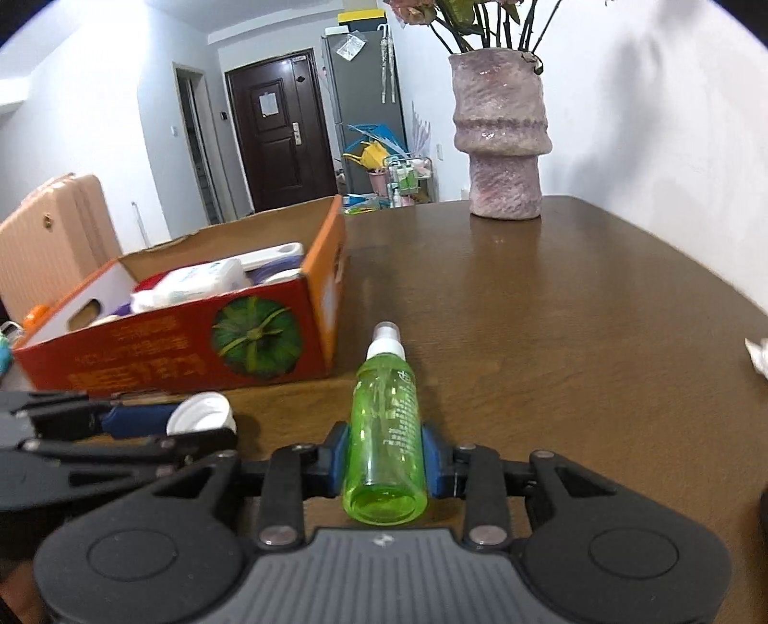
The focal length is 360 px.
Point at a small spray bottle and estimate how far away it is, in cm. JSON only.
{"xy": [385, 486], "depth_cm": 10.5}
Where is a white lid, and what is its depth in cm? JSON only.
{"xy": [206, 410], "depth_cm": 18.4}
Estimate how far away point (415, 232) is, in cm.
43.3
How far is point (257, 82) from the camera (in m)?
3.338
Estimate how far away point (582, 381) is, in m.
0.184
